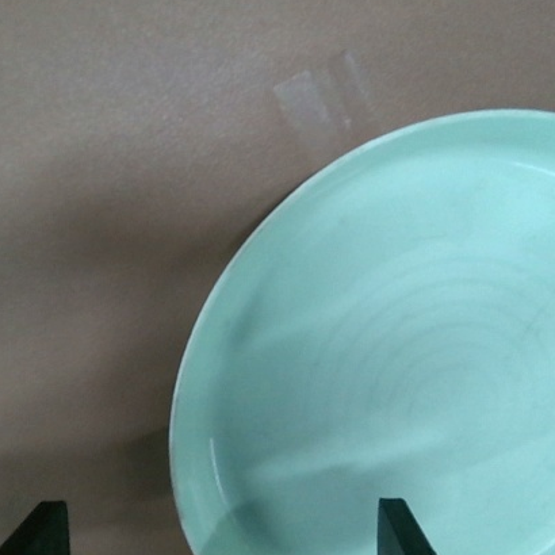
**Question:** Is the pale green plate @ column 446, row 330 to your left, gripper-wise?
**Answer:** Nope

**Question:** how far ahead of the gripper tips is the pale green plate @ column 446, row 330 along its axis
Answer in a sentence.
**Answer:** The forward offset of the pale green plate @ column 446, row 330 from the gripper's fingertips along the gripper's axis is 0.6cm.

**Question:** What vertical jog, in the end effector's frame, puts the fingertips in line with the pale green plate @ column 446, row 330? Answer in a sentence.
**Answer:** Viewed through the wrist-mounted camera, the pale green plate @ column 446, row 330 is displaced vertically from the gripper's boresight by 5.6cm up.

